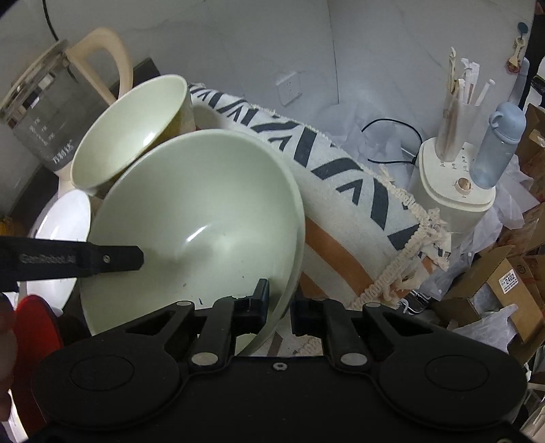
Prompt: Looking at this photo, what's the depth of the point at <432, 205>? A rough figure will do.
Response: About 47 cm.

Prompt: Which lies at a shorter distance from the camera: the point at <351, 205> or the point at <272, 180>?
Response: The point at <272, 180> is in front.

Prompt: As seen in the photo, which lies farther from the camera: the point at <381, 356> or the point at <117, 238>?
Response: My answer is the point at <117, 238>.

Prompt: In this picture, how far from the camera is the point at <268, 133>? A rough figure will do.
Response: Close to 23 cm.

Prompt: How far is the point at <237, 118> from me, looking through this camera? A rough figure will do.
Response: Estimated at 26 cm.

